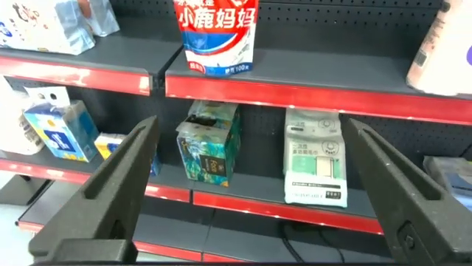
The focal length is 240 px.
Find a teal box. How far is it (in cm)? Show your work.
Location: (63, 125)
Edges: (52, 105), (80, 160)
Apparent size = sqrt((80 - 52)^2 + (160 - 105)^2) = 62 px
True size: about 18.6 cm
Distance = focal length * true size / apparent size = 240 * 18.6 / 62 = 72.0 cm
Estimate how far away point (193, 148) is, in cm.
63.7
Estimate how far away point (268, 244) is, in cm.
96.1
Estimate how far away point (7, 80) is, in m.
0.860
